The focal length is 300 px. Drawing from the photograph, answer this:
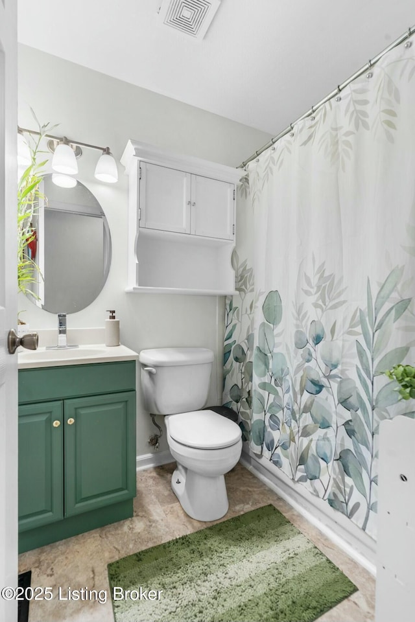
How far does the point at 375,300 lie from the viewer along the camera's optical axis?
1192mm

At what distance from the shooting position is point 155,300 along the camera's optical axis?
2.04m

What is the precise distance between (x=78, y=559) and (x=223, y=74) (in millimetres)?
2672

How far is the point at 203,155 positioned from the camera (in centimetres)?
219

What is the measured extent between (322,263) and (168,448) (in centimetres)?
158

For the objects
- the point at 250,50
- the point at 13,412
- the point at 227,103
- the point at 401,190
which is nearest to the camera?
the point at 13,412

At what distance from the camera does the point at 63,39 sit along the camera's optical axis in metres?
1.63

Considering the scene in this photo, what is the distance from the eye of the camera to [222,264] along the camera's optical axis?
2.20 m

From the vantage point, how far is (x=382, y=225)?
3.80 feet

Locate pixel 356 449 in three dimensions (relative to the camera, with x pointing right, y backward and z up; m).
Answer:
(0.63, -1.27, -0.58)

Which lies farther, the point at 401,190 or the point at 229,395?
the point at 229,395

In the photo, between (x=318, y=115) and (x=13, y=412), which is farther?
(x=318, y=115)

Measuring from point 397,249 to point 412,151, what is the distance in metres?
0.34

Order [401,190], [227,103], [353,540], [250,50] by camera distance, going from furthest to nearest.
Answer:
1. [227,103]
2. [250,50]
3. [353,540]
4. [401,190]

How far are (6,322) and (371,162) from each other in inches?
54.2

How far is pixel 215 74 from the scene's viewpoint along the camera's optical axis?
186 centimetres

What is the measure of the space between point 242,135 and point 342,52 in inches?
32.2

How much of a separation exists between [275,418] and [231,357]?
58cm

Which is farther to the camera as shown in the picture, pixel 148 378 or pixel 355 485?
pixel 148 378

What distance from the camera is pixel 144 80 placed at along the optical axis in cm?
191

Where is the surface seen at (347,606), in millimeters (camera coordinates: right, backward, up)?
(513, -1102, -1082)

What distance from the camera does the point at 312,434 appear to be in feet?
4.85

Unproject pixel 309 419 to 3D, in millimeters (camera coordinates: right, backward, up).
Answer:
(508, -1500, -541)
